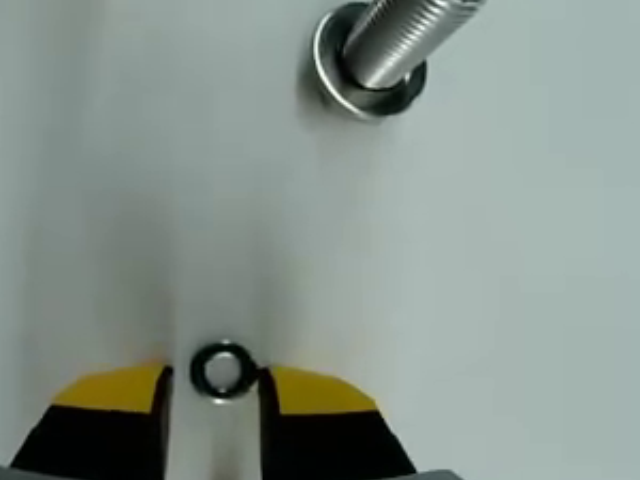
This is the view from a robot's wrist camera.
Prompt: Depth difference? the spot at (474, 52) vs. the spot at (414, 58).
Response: approximately 4.7 cm

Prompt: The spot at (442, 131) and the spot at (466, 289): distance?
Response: approximately 5.3 cm

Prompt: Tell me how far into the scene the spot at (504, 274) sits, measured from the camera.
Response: approximately 15.3 cm

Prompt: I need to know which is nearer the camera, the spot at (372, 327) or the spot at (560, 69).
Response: the spot at (372, 327)

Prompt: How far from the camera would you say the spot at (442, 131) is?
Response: approximately 14.7 cm

